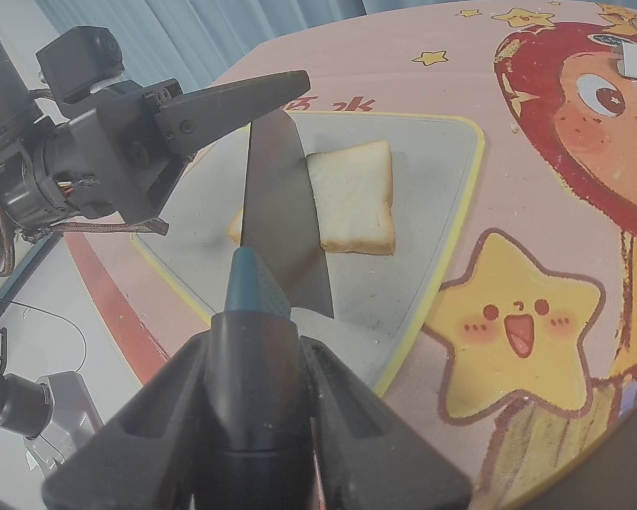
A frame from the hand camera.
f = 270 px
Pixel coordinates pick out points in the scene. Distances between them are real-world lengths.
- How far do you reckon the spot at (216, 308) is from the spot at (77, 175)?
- 10.8 cm or so.
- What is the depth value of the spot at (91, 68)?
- It's about 7.7 cm away.
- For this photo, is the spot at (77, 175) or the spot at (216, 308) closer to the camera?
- The spot at (77, 175) is the nearer one.
